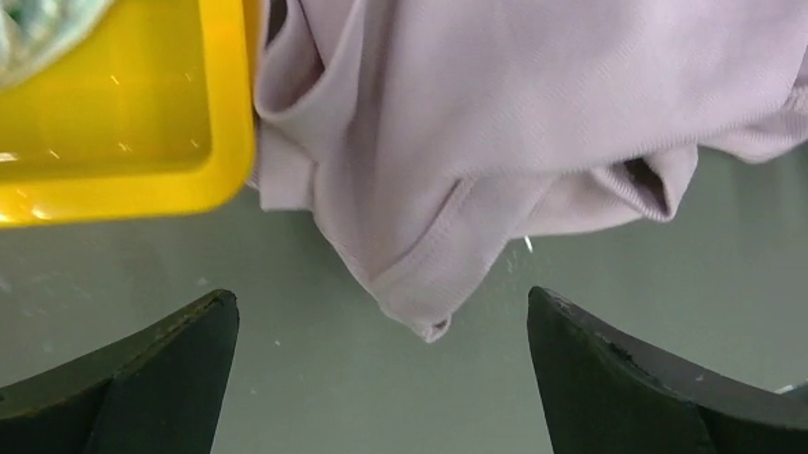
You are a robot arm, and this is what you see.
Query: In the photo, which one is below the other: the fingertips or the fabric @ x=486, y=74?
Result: the fingertips
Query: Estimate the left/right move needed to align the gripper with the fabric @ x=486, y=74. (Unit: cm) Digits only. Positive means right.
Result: 3.3
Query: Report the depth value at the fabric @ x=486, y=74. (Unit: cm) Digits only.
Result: 16.8
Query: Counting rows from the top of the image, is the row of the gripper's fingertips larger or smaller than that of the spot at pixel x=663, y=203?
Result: larger
